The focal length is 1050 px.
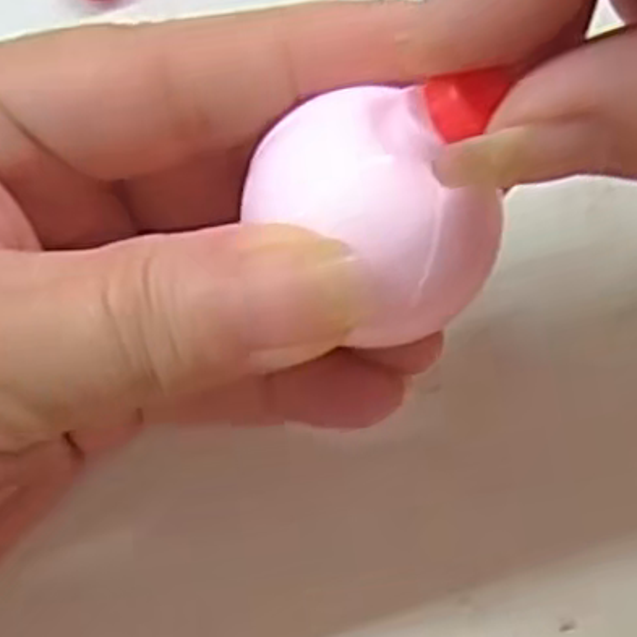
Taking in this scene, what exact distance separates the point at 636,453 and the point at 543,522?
0.073ft

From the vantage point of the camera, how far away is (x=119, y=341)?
0.128m

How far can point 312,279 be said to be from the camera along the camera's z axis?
0.405 feet

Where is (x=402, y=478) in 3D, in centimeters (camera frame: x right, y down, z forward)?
(1.6, 3.0, 19.8)

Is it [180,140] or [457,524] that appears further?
[457,524]

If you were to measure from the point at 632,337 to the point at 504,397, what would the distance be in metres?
0.027

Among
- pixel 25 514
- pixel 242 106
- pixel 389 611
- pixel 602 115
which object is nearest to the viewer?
pixel 602 115

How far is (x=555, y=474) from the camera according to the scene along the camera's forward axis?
0.660 ft

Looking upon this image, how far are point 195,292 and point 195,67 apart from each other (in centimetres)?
3.1

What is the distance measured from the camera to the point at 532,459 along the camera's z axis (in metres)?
0.201

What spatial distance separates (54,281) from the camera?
0.423ft

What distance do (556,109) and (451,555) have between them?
0.104 metres

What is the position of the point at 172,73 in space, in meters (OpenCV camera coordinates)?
(-0.019, -0.032, 0.137)

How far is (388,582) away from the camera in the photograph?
195 mm

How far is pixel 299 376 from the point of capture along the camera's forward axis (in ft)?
0.529

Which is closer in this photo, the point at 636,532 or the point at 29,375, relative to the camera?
the point at 29,375

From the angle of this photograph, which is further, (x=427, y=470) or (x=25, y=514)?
(x=427, y=470)

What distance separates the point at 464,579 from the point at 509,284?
0.056m

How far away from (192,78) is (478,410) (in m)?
0.093

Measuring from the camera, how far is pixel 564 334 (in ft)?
0.666

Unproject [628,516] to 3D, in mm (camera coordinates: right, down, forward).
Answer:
(58, 37, 202)

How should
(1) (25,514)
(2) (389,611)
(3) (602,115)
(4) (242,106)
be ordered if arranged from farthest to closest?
(2) (389,611), (1) (25,514), (4) (242,106), (3) (602,115)

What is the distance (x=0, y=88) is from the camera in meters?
0.135
